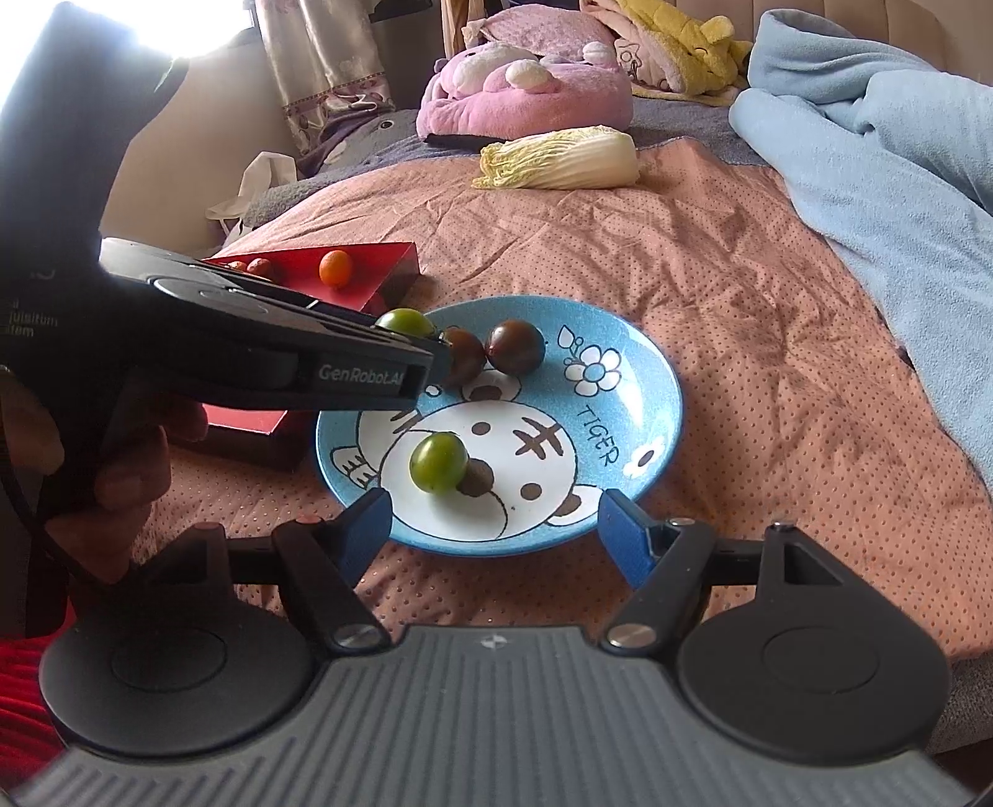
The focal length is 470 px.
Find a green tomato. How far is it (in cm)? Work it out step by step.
Pixel: (439, 460)
Edges: (417, 486), (461, 441)
Size in pixels = sqrt((461 - 417)**2 + (486 - 441)**2) = 63 px
Real size ~ 3.2 cm
Depth = focal length * real size / size in pixels = 470 * 3.2 / 63 = 23.9 cm
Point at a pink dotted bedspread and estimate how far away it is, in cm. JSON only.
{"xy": [808, 418], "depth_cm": 22.3}
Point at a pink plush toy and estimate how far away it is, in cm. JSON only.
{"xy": [494, 88], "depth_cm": 61.2}
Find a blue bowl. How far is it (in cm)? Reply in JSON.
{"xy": [594, 421], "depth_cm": 26.7}
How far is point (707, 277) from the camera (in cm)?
34.3
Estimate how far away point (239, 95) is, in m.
1.209
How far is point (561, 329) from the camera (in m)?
0.318
